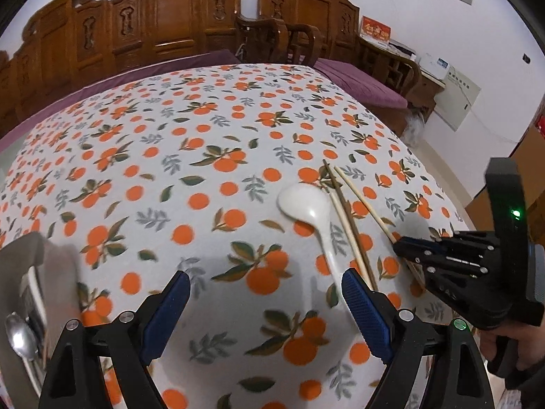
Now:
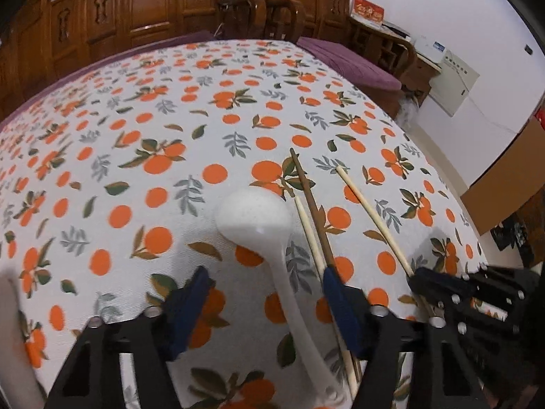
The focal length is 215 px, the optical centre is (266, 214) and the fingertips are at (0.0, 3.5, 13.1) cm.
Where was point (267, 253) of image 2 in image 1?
[317, 228]
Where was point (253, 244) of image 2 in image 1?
[307, 222]
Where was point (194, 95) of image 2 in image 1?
[241, 113]
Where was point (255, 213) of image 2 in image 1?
[308, 199]
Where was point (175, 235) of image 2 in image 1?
[248, 215]
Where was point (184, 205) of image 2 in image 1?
[252, 195]
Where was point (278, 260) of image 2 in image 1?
[324, 233]
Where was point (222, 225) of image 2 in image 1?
[284, 208]
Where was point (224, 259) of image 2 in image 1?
[286, 231]
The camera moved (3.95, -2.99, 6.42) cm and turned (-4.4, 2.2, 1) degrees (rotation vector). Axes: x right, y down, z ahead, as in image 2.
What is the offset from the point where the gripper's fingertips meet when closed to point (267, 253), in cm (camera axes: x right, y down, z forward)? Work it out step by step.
Same point in image 1: (317, 228)
Lens distortion: small
Corrected for the turn = (317, 228) rotated by (4.4, -2.2, -1) degrees = (308, 211)
Parallax in y = 211 - 253 = -42 px
Pixels from centre = 211 - 214 = -3 px
Depth = (focal length * move down - pixels from centre * move ahead) / parallax = (215 * (-2.99) - (-3) * 6.42) / (-42) = (-642.85 - (-19.26)) / (-42) = -623.59 / (-42) = 14.8 cm
Right of the camera = (x - centre x) * depth / focal length = (267 - 266) * 14.8 / 215 = 0.1 cm
Down from the camera = (y - centre y) * depth / focal length = (253 - 214) * 14.8 / 215 = 2.7 cm
Offset = (right, down, depth) - fingertips = (0.1, 2.7, 14.8) - (0.0, 3.5, 13.1) = (0.1, -0.8, 1.7) cm
Between the fingers? no
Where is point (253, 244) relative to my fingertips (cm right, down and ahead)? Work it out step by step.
Same point in image 1: (307, 222)
Lens distortion: small
Corrected for the turn = (307, 222) rotated by (4.4, -2.2, -1) degrees = (298, 205)
Parallax in x = 298 - 253 = 45 px
Pixels from centre = 298 - 266 = 32 px
Depth = (focal length * move right - pixels from centre * move ahead) / parallax = (215 * 3.95 - 32 * 6.42) / 45 = (849.25 - 205.44) / 45 = 643.81 / 45 = 14.3 cm
Right of the camera = (x - centre x) * depth / focal length = (253 - 266) * 14.3 / 215 = -0.9 cm
Down from the camera = (y - centre y) * depth / focal length = (244 - 214) * 14.3 / 215 = 2.0 cm
Offset = (right, down, depth) - fingertips = (-0.9, 2.0, 14.3) - (0.0, 3.5, 13.1) = (-0.9, -1.5, 1.2) cm
Between the fingers? no
